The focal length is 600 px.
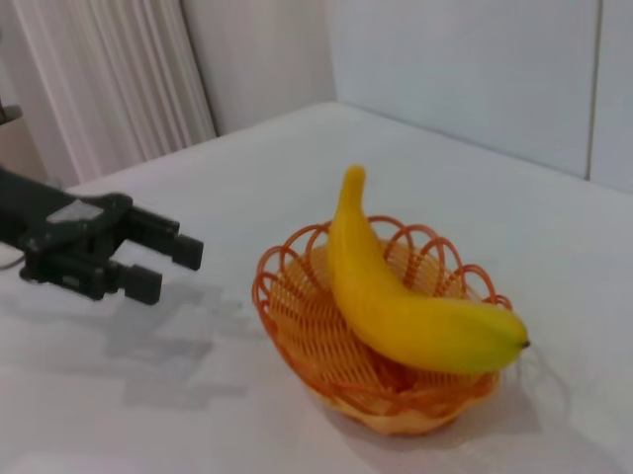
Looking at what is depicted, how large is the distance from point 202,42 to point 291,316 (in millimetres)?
1012

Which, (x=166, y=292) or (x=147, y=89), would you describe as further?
(x=147, y=89)

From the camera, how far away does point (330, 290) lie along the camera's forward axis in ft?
1.279

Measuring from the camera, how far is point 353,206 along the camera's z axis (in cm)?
35.5

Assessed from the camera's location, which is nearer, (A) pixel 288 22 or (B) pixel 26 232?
(B) pixel 26 232

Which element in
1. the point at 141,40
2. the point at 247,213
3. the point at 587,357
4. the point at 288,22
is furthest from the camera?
the point at 141,40

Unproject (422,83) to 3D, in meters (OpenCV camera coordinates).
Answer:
(0.105, -0.163, 0.631)

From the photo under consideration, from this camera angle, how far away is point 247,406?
328 mm

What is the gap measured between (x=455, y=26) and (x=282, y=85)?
1.574 feet

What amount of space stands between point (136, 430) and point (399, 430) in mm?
145

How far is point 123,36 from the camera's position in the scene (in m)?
1.128

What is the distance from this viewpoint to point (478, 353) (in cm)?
26.2

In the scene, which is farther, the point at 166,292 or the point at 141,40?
the point at 141,40

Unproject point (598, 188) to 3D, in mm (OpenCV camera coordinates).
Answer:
(216, -39, 473)

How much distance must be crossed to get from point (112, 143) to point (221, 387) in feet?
3.166

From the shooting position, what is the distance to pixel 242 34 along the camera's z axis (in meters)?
1.050

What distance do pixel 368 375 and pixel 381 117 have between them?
45.0 centimetres

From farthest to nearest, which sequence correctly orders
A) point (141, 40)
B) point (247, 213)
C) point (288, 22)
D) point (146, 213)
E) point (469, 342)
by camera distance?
point (141, 40) → point (288, 22) → point (247, 213) → point (146, 213) → point (469, 342)

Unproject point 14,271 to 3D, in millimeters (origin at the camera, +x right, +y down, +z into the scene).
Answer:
(-267, 28, 524)

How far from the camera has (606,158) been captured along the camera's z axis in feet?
1.526

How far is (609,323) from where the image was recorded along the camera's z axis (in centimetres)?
33.7

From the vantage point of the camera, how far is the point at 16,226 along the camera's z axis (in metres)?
0.341

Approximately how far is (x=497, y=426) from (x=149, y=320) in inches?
9.66
